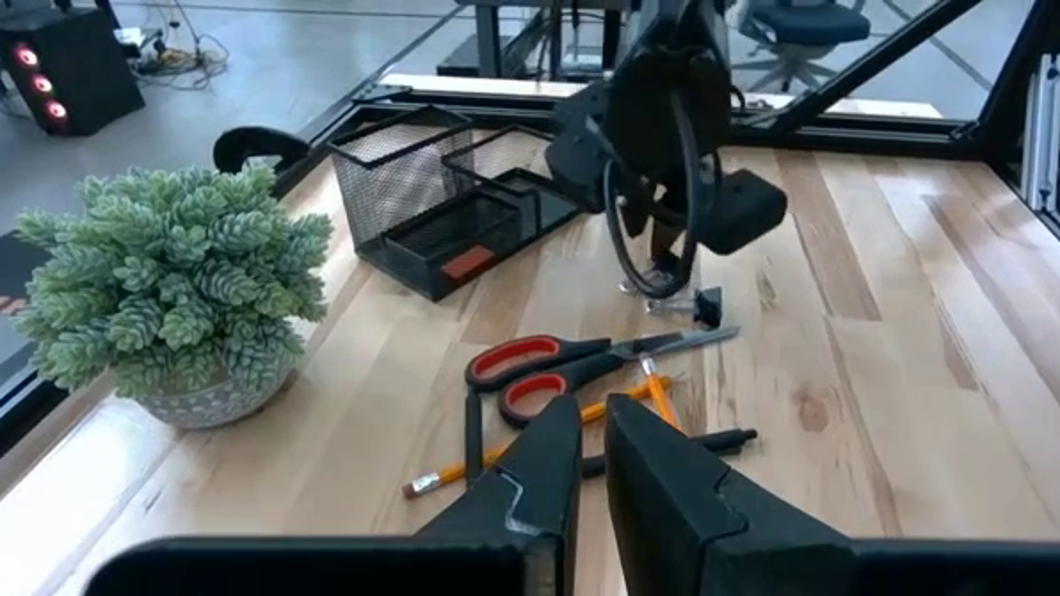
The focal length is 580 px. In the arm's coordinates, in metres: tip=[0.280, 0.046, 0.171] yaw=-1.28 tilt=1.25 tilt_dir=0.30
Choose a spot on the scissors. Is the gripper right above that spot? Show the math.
Scissors: pixel (546, 365)
Spot straight below the gripper: below the image
Error right in the image ≈ -0.016 m
Error up in the image ≈ 0.208 m
Image right, in the arm's axes = (cos(yaw), sin(yaw)) = (cos(-1.28), sin(-1.28)) = (0.287, -0.958)
Image up, in the arm's axes = (-sin(yaw), cos(yaw)) = (0.958, 0.287)
Move = error right * image right + error up * image up = -0.016 * (0.287, -0.958) + 0.208 * (0.958, 0.287) = (0.195, 0.075) m
Target = tip + move = (0.280, 0.046) + (0.195, 0.075) = (0.475, 0.121) m
Length of the move = sqrt(0.195^2 + 0.075^2) = 0.209 m
Lined up (within 0.02 m)? 0.209 >= 0.02, so no
